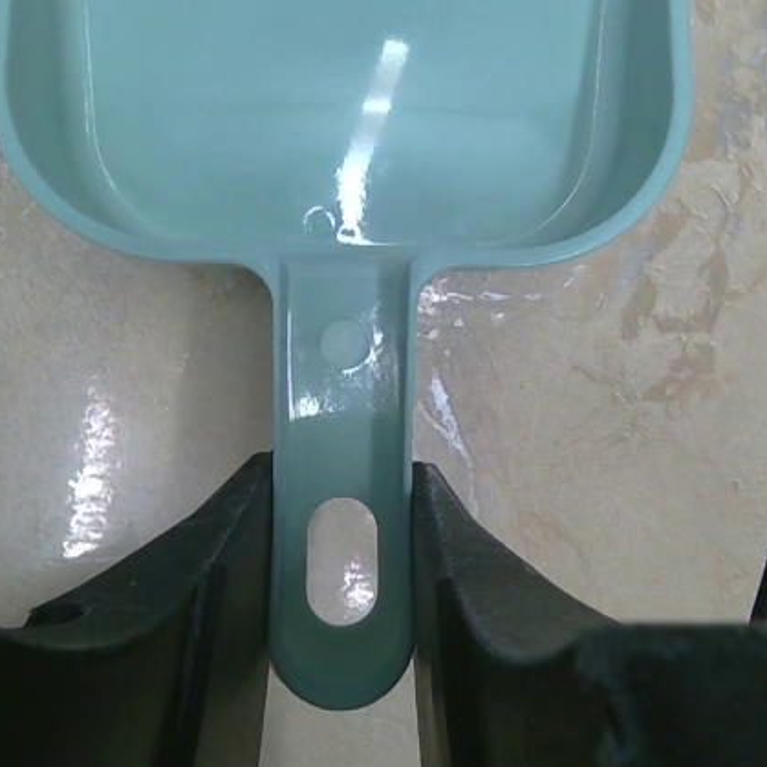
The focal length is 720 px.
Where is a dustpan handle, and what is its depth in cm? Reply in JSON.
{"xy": [343, 310], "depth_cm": 12.7}
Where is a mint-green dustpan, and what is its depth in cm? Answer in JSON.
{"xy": [346, 105], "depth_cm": 16.0}
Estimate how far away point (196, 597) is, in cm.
7.9
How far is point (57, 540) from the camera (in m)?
0.191
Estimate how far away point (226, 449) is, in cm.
19.5
